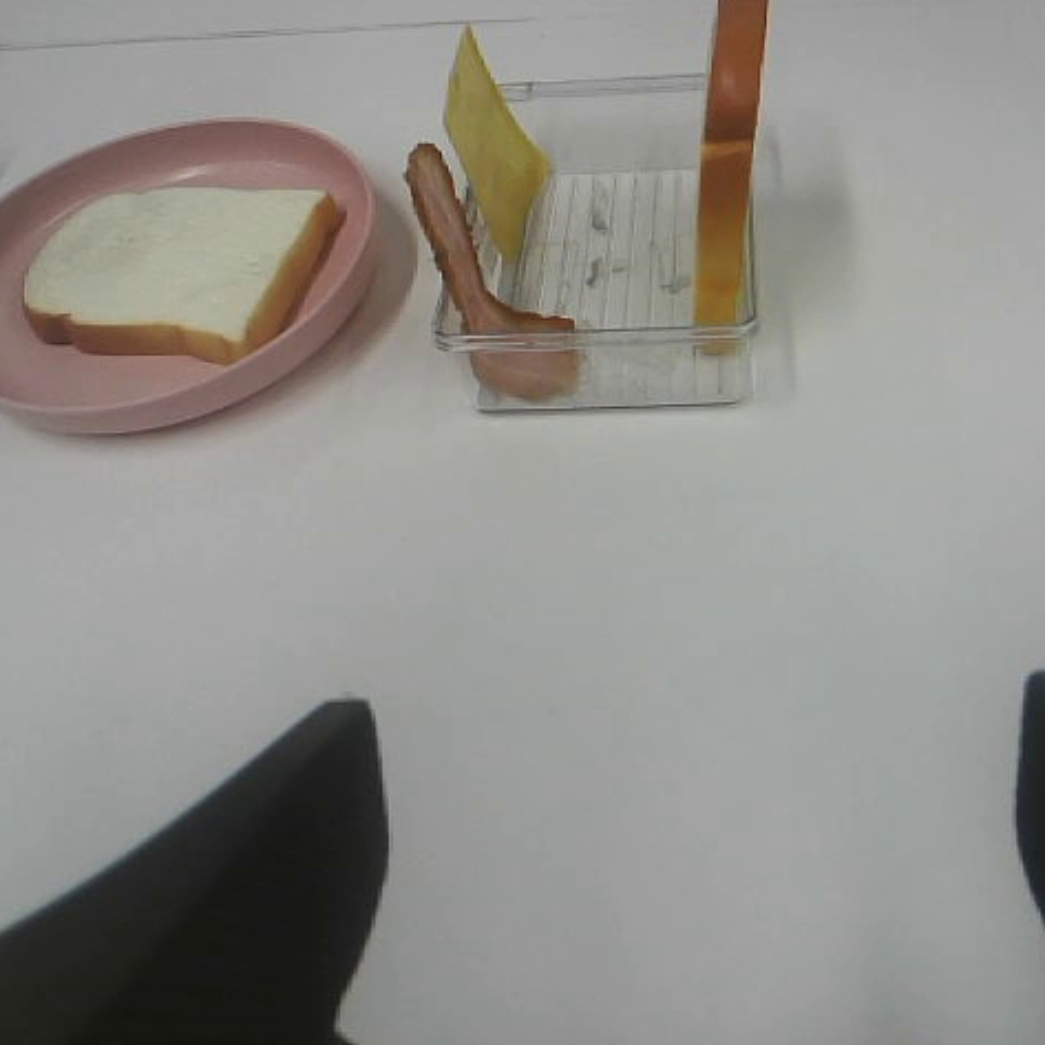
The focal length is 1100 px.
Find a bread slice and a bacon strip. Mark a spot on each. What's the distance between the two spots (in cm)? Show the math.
Bread slice: pixel (169, 270), depth ≈ 51.6 cm
Bacon strip: pixel (533, 376), depth ≈ 46.5 cm
Gap across the image ≈ 18.3 cm
Depth gap = 51.6 - 46.5 = 5.1 cm
Distance = √(gap across the image² + depth gap²) = √(18.3² + 5.1²) = 19.0 cm
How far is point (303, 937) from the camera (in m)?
0.097
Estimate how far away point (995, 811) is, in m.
0.353
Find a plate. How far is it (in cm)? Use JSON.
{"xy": [56, 387], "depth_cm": 50.0}
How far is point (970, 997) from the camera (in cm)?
31.9
